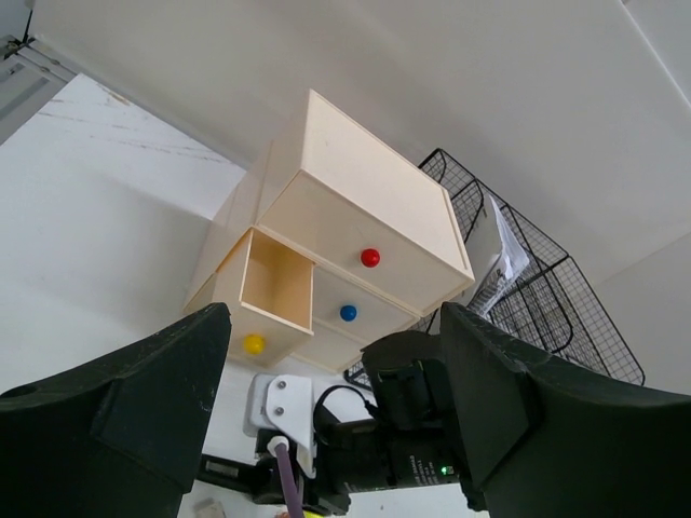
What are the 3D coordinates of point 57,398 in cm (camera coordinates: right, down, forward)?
(-4.7, 2.2, 6.8)

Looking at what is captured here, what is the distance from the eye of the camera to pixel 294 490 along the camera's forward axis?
30.5 centimetres

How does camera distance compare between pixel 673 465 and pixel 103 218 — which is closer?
pixel 673 465

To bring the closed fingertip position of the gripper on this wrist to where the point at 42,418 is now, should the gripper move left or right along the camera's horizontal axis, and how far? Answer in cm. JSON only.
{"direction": "left", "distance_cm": 3.8}

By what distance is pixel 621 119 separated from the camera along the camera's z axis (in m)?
0.71

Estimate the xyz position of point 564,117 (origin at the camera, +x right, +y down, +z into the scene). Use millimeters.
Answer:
(362, -249, 704)

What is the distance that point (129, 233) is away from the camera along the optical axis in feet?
1.64

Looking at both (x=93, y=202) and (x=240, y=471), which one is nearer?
(x=240, y=471)

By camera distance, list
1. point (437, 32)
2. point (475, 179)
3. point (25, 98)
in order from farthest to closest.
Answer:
point (475, 179)
point (437, 32)
point (25, 98)

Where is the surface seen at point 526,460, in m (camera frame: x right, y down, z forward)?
(0.033, 0.036, 0.078)

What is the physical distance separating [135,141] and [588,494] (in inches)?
26.21

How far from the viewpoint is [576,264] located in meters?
0.91

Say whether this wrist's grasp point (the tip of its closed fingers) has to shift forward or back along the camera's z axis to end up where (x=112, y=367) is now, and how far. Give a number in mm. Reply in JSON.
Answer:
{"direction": "back", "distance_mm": 61}

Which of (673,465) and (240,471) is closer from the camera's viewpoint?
(673,465)

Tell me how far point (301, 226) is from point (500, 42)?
456mm

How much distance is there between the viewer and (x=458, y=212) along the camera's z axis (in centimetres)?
78.7

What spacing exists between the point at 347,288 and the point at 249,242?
0.12 metres

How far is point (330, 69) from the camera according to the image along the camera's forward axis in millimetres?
643

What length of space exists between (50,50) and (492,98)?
2.215 ft

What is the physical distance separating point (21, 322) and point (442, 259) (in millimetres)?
396

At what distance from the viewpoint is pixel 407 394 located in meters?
0.30

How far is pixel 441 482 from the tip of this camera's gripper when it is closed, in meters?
0.23

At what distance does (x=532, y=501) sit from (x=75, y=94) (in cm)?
70.2

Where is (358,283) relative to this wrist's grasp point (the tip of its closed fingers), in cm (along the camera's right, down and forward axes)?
(1.7, 0.3, 30.3)

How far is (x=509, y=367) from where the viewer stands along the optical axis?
0.09 meters

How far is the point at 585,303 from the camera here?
1006mm

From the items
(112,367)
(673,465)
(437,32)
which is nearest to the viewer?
(673,465)
